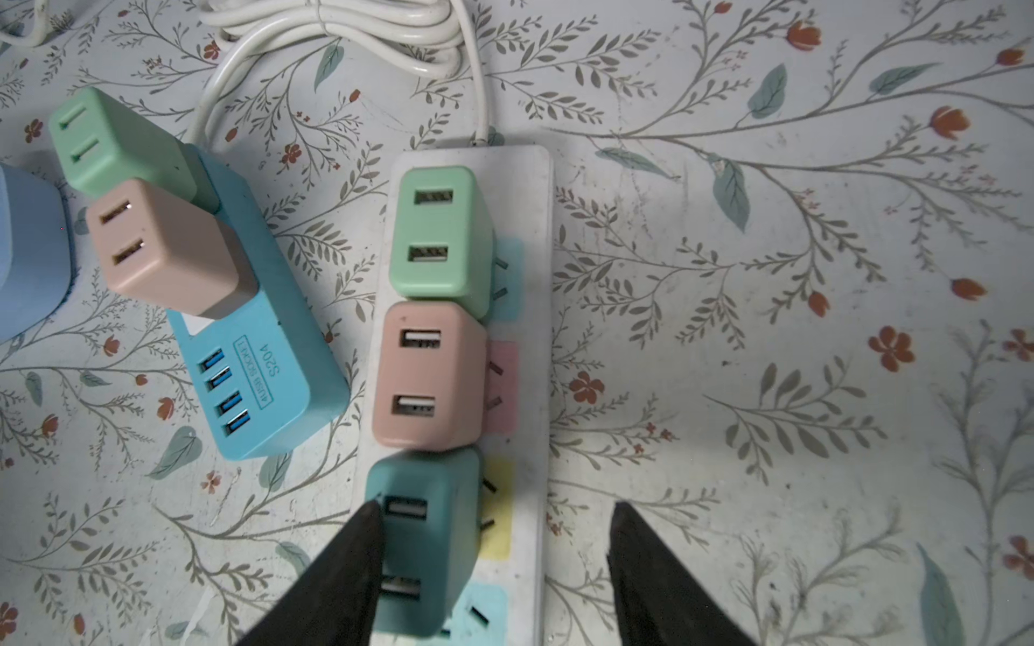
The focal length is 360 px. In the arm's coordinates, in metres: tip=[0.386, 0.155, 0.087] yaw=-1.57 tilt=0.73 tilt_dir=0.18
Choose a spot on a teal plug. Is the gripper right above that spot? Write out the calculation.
Teal plug: at (426, 537)
Spot straight below the gripper: (512, 487)
Offset right in the picture ≈ -0.018 m
Offset up in the picture ≈ -0.005 m
Picture right, in the arm's axes = (cos(yaw), sin(yaw)) = (cos(-1.57), sin(-1.57)) = (0.001, -1.000)
Picture up, in the arm's axes = (-sin(yaw), cos(yaw)) = (1.000, 0.001)
Move = offset right · picture right + offset up · picture up = -0.018 · (0.001, -1.000) + (-0.005) · (1.000, 0.001) = (-0.005, 0.018) m
New position = tip + move = (0.386, 0.155) + (-0.005, 0.018) = (0.381, 0.173) m
Length of the move = √((-0.005)² + 0.018²) = 0.019 m
Lined up (within 0.02 m)? 0.019 < 0.02, so yes
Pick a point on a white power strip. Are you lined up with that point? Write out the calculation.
White power strip: at (537, 335)
Spot straight below the gripper: (512, 487)
Offset right in the picture ≈ 0.011 m
Offset up in the picture ≈ 0.054 m
Picture right, in the arm's axes = (cos(yaw), sin(yaw)) = (cos(-1.57), sin(-1.57)) = (0.001, -1.000)
Picture up, in the arm's axes = (-sin(yaw), cos(yaw)) = (1.000, 0.001)
Move = offset right · picture right + offset up · picture up = 0.011 · (0.001, -1.000) + 0.054 · (1.000, 0.001) = (0.054, -0.011) m
New position = tip + move = (0.386, 0.155) + (0.054, -0.011) = (0.440, 0.144) m
Length of the move = √(0.054² + (-0.011)²) = 0.055 m
Lined up (within 0.02 m)? 0.055 ≥ 0.02, so no
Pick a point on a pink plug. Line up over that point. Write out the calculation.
Pink plug: at (428, 374)
Spot straight below the gripper: (512, 487)
Offset right in the picture ≈ -0.018 m
Offset up in the picture ≈ 0.035 m
Picture right, in the arm's axes = (cos(yaw), sin(yaw)) = (cos(-1.57), sin(-1.57)) = (0.001, -1.000)
Picture up, in the arm's axes = (-sin(yaw), cos(yaw)) = (1.000, 0.001)
Move = offset right · picture right + offset up · picture up = -0.018 · (0.001, -1.000) + 0.035 · (1.000, 0.001) = (0.035, 0.018) m
New position = tip + move = (0.386, 0.155) + (0.035, 0.018) = (0.421, 0.173) m
Length of the move = √(0.035² + 0.018²) = 0.039 m
Lined up to begin with (within 0.02 m)? 0.039 ≥ 0.02, so no
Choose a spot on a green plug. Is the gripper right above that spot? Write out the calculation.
Green plug: at (437, 234)
Spot straight below the gripper: (512, 487)
Offset right in the picture ≈ -0.017 m
Offset up in the picture ≈ 0.075 m
Picture right, in the arm's axes = (cos(yaw), sin(yaw)) = (cos(-1.57), sin(-1.57)) = (0.001, -1.000)
Picture up, in the arm's axes = (-sin(yaw), cos(yaw)) = (1.000, 0.001)
Move = offset right · picture right + offset up · picture up = -0.017 · (0.001, -1.000) + 0.075 · (1.000, 0.001) = (0.075, 0.017) m
New position = tip + move = (0.386, 0.155) + (0.075, 0.017) = (0.461, 0.172) m
Length of the move = √(0.075² + 0.017²) = 0.077 m
Lined up (within 0.02 m)? 0.077 ≥ 0.02, so no
